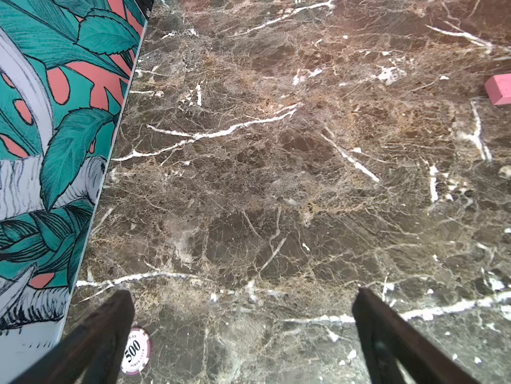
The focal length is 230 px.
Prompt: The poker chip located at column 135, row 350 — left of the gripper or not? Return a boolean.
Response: True

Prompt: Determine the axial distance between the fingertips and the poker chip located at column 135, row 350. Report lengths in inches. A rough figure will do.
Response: It's 3 inches.

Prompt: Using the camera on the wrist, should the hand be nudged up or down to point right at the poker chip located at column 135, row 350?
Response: The gripper should go down.

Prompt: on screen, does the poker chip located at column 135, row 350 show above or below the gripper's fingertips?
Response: The poker chip located at column 135, row 350 appears below the gripper's fingertips in the image.

